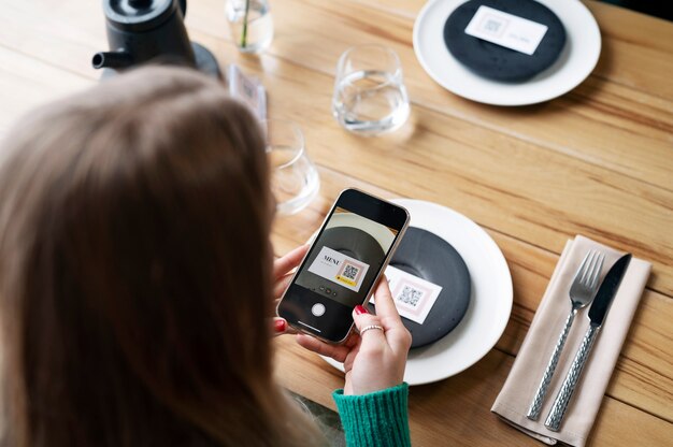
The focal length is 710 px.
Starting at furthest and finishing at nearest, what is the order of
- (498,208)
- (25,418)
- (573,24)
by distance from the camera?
(573,24) > (498,208) > (25,418)

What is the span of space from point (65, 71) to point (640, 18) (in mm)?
1002

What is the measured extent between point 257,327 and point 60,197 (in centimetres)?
19

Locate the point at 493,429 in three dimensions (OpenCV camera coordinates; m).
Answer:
(0.19, 0.25, 0.86)

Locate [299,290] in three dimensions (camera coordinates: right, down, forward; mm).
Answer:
(-47, 85, 904)

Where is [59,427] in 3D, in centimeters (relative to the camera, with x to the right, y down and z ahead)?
(-22, 16, 56)

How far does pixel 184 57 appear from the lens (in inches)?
43.9

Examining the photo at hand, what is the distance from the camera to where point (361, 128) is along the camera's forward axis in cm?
113

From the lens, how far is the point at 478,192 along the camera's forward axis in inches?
41.8

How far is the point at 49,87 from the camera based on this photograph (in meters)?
1.21

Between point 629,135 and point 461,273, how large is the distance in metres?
0.39

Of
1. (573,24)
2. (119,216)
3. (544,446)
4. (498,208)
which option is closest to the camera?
(119,216)

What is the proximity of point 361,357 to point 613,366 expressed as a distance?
1.04ft

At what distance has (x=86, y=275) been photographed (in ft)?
1.59

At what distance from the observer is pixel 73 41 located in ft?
4.17

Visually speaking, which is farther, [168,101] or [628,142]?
[628,142]

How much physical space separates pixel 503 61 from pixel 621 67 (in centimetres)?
20

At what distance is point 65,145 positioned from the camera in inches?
18.6

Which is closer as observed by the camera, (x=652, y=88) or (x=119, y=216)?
(x=119, y=216)

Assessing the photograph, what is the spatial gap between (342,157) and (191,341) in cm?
63

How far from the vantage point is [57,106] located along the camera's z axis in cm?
50

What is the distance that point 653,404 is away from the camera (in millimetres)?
863
